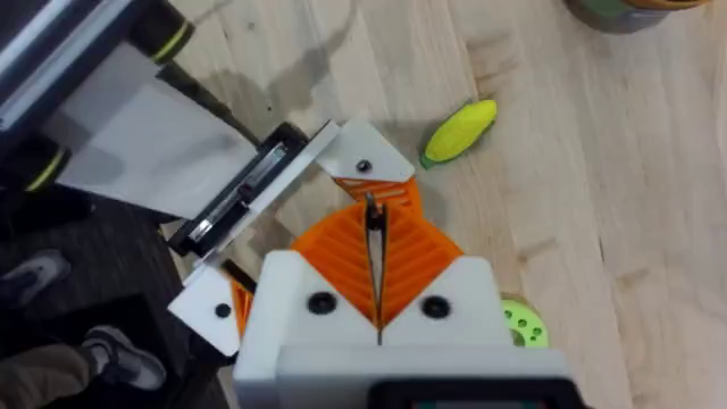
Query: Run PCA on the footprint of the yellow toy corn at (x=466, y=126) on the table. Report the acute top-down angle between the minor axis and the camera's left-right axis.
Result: 43°.
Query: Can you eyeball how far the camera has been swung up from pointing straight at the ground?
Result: 10°.
